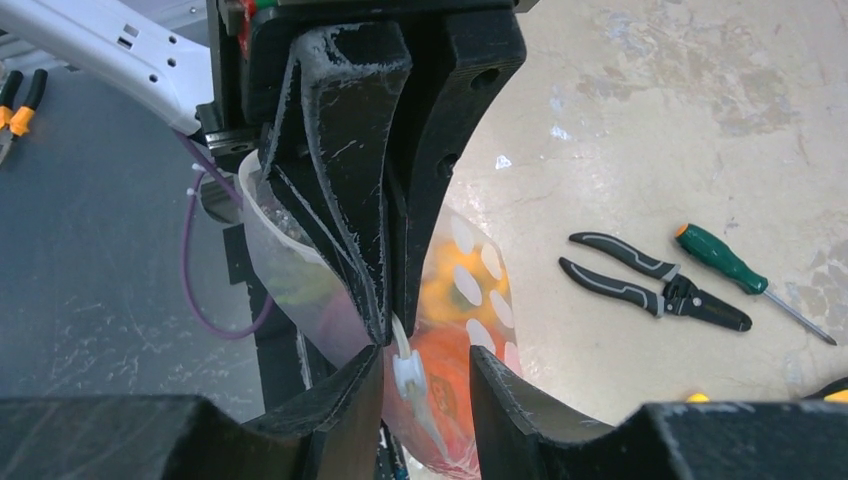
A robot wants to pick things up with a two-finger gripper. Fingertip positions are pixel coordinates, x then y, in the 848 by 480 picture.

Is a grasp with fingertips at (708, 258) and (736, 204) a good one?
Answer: No

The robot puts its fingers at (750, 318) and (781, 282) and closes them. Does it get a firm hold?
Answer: No

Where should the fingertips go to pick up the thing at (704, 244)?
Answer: [[698, 287], [729, 233]]

